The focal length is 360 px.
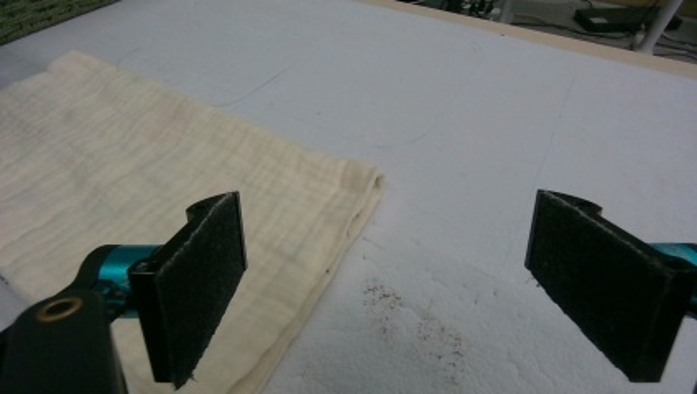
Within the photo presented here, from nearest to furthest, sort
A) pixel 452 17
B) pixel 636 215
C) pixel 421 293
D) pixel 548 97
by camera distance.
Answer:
pixel 421 293 < pixel 636 215 < pixel 548 97 < pixel 452 17

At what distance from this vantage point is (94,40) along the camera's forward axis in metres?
0.344

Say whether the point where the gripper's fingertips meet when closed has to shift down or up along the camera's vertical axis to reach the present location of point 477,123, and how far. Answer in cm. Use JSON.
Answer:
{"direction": "up", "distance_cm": 5.6}

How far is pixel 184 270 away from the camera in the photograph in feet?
0.233

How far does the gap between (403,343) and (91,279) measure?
11.6 cm

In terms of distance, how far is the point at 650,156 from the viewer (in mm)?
219

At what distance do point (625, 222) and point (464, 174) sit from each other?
0.279 ft

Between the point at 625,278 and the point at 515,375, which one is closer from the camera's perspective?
the point at 625,278

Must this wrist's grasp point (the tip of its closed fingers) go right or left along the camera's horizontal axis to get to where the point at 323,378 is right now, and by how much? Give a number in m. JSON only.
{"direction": "left", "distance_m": 0.019}

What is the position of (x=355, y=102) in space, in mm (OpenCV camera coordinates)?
(6, -69, 262)

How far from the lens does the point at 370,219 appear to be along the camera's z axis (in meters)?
0.190

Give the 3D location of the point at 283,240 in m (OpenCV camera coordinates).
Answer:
(-0.033, 0.022, 0.182)

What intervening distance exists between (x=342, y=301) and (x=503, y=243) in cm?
8.6

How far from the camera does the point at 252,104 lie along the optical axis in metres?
0.263

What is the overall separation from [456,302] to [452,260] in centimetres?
2.2

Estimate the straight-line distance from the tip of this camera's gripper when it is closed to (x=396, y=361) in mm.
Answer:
67

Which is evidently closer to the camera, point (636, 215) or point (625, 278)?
point (625, 278)

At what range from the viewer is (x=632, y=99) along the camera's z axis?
259 millimetres

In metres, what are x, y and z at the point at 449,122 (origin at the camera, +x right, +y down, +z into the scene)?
(0.069, -0.051, 0.244)

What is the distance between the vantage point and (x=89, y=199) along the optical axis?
0.204 metres

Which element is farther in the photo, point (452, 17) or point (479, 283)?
point (452, 17)

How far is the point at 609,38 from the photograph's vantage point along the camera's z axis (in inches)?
64.91

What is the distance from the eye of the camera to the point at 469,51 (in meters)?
0.310

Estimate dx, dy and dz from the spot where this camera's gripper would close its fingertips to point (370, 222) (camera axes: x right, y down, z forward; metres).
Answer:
(0.003, 0.007, 0.077)

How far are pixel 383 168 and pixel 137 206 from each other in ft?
0.469

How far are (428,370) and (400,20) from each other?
326 millimetres

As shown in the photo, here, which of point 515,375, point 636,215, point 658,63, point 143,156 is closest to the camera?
point 515,375
